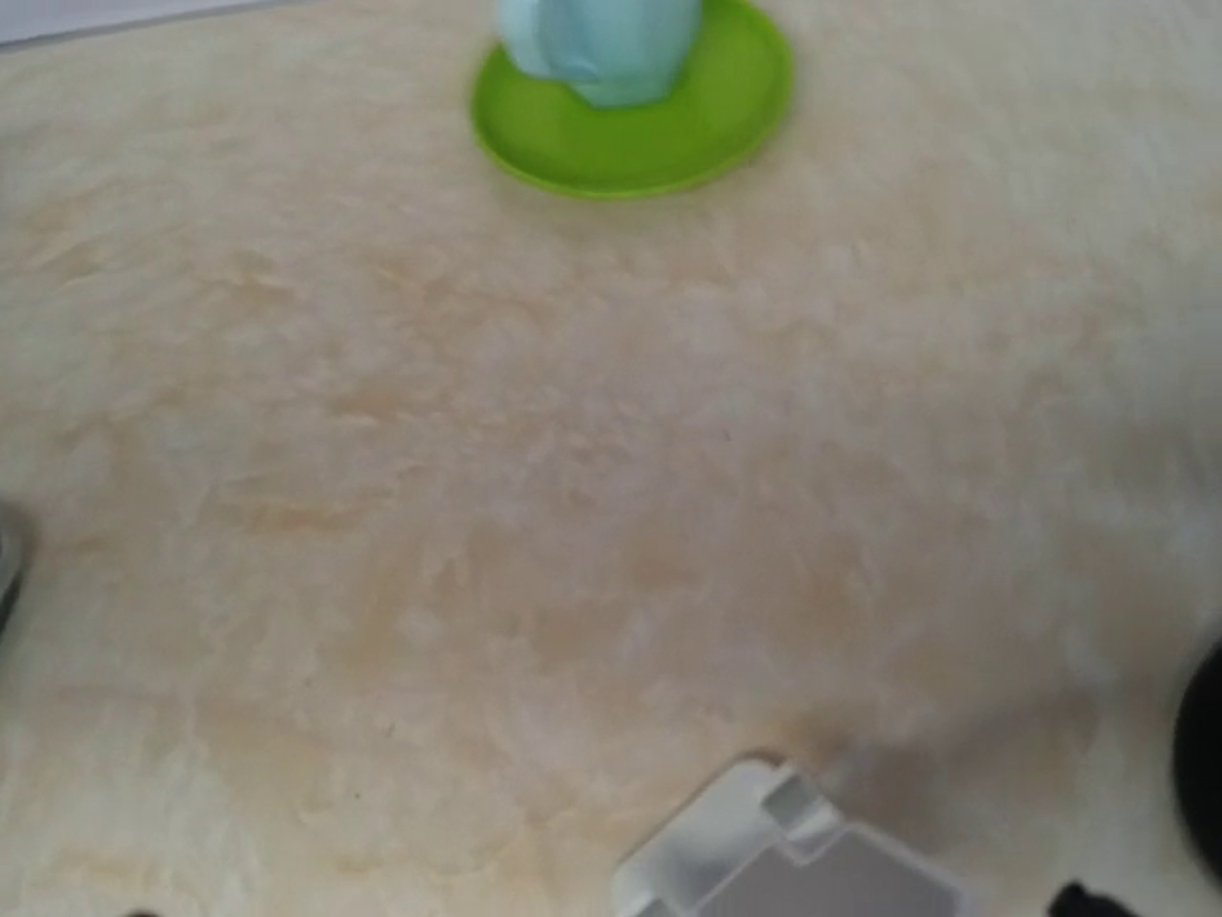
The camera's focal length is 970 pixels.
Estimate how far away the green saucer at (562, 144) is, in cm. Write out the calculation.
Actual span ~ 14.4 cm
Edge pixels: (482, 143), (791, 72)
Span in the image = sqrt((791 - 482)**2 + (143 - 72)**2) = 317 px
Depth = focal length * actual span / span in the image = 970 * 14.4 / 317 = 44.1 cm
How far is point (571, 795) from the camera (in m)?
0.306
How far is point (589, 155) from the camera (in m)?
0.428
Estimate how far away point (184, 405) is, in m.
0.404
